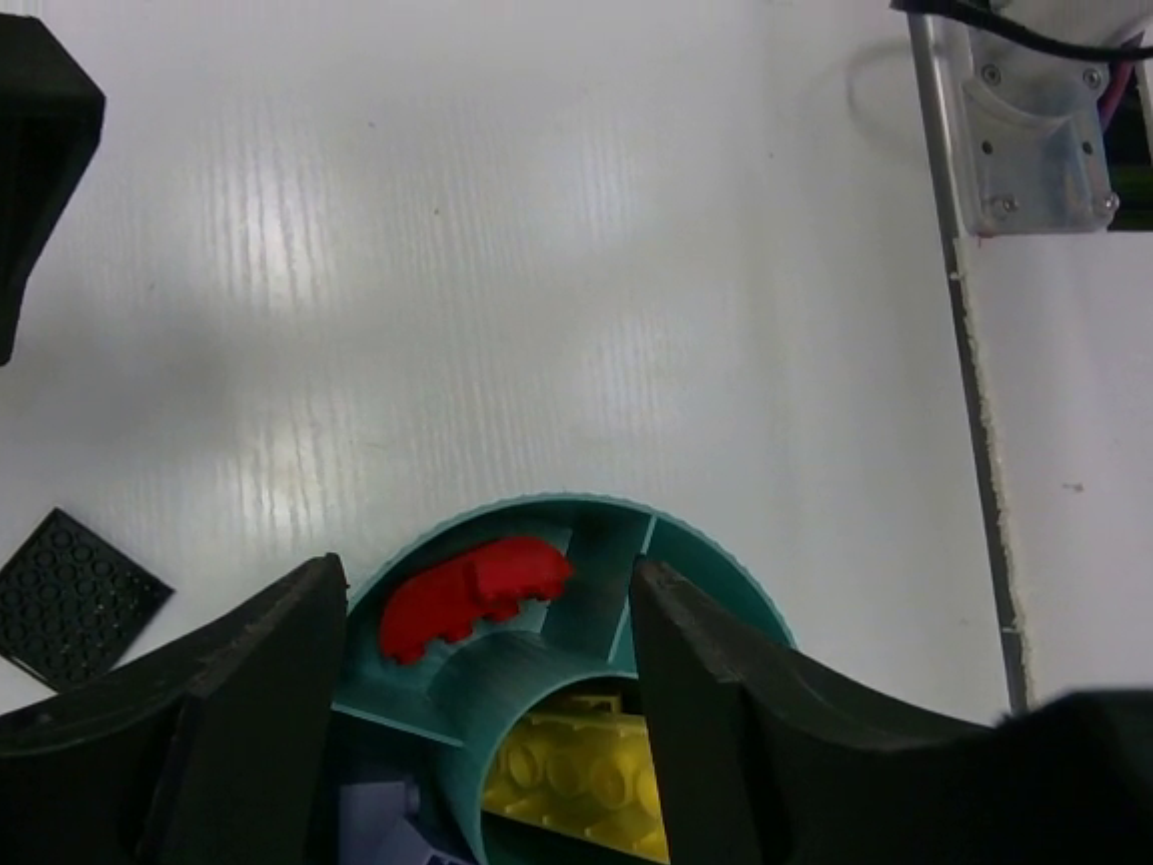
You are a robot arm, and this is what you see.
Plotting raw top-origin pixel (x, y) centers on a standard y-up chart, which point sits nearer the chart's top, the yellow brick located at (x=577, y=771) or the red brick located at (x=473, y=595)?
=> The yellow brick.
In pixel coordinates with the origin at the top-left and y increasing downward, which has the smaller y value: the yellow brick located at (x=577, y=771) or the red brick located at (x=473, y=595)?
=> The red brick.
